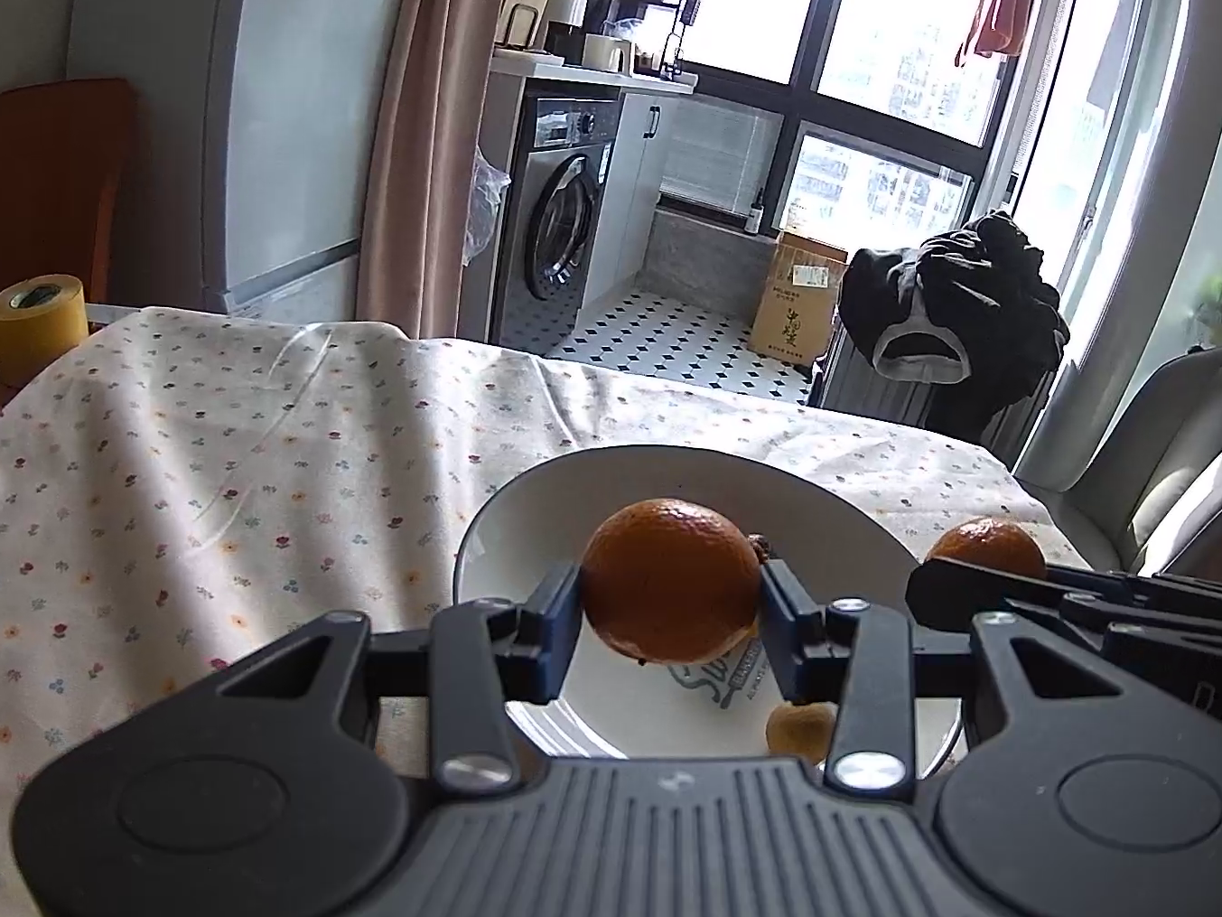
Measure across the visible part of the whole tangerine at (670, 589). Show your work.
Real size ≈ 3.5 cm
Edges: (670, 499), (670, 663)
Size in the image = 663 - 499 = 164 px
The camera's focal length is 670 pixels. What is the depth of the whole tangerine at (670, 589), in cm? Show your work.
Distance = focal length * real size / size in the image = 670 * 3.5 / 164 = 14.3 cm
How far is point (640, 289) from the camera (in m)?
2.857
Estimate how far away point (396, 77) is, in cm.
95.7
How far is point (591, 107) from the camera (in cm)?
176.1
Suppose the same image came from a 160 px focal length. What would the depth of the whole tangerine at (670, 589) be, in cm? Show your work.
Distance = focal length * real size / size in the image = 160 * 3.5 / 164 = 3.4 cm
